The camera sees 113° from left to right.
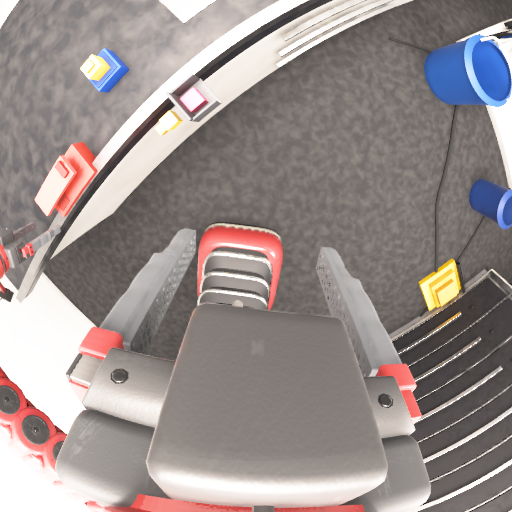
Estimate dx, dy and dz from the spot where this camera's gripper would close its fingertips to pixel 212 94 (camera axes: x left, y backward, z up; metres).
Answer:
(0.084, -0.260, 0.305)

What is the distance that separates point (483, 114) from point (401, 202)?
911 mm

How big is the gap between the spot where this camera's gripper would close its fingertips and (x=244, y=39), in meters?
0.444

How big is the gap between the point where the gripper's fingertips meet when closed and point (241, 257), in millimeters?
1103

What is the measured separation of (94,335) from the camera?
0.229 ft

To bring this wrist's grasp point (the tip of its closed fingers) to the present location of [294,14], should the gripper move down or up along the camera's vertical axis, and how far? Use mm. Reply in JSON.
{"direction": "up", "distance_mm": 476}

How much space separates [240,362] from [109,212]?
1.519 meters

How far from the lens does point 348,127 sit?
3.958ft

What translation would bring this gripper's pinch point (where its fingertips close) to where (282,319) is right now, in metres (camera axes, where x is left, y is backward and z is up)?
(-0.004, 0.120, -0.016)

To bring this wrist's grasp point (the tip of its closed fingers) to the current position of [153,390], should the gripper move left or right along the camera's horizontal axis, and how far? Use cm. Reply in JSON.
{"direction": "left", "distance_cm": 2.5}

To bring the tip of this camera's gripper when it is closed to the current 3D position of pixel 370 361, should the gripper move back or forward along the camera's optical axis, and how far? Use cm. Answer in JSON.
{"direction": "back", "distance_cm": 8.8}

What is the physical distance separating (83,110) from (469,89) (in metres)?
1.515

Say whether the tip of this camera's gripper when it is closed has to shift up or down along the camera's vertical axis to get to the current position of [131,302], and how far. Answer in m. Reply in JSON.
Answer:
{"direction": "down", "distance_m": 0.022}

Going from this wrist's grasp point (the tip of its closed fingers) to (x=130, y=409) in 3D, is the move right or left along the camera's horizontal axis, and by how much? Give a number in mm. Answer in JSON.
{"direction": "left", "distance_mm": 28}

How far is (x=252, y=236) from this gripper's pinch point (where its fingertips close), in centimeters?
116.2

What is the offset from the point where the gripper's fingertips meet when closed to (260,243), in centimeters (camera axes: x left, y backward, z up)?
(-2.1, -113.2, 5.8)

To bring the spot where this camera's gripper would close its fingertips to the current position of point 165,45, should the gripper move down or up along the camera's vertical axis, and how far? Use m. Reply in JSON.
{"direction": "up", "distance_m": 0.418}

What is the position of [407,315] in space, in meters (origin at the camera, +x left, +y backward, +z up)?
(-1.198, -1.785, -0.470)

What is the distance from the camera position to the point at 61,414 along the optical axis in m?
1.218

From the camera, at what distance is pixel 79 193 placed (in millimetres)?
486
